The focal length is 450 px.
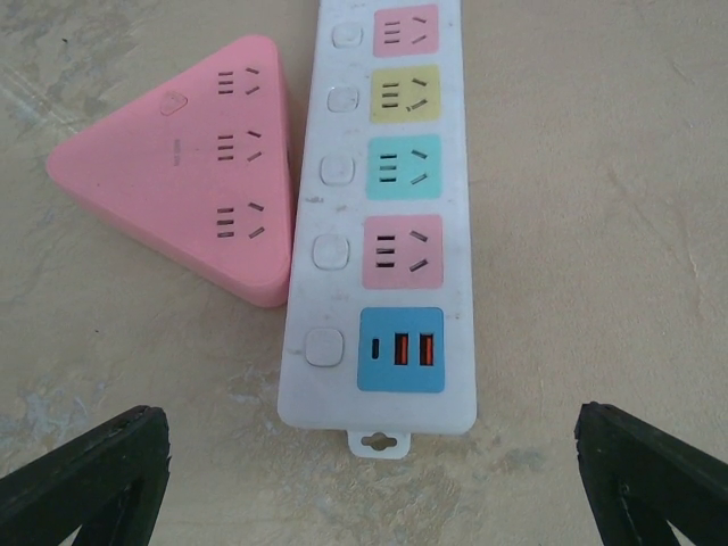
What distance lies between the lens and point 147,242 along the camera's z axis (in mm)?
219

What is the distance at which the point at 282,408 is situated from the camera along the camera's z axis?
0.176 m

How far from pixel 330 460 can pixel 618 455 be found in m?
0.140

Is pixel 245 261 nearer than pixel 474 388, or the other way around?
pixel 474 388

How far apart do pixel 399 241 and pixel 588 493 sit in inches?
4.80

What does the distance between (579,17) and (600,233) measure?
13.8 cm

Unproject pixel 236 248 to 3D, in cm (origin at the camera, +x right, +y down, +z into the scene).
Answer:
(-5.8, -1.2, 20.0)

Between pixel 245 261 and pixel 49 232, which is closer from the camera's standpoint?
pixel 245 261

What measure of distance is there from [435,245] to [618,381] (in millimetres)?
98

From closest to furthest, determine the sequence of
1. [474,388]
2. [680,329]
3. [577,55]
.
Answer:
[474,388]
[680,329]
[577,55]

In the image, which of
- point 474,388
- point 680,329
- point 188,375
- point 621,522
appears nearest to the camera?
point 621,522

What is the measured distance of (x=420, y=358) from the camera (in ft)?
0.572

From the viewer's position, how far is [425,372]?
0.172m

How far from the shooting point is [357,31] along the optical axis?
236mm

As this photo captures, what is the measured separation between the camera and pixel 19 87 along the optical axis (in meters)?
0.308

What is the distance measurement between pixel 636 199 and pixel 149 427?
22.6 cm

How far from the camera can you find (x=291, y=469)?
0.196 m

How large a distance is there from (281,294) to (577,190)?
0.154m

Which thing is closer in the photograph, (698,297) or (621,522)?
(621,522)

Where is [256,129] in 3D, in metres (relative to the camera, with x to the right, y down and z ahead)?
(-0.055, -0.073, 0.223)

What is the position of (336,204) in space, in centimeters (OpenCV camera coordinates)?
(-1.3, -3.2, 20.2)

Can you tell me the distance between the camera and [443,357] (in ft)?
0.566

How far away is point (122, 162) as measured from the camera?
21.5cm
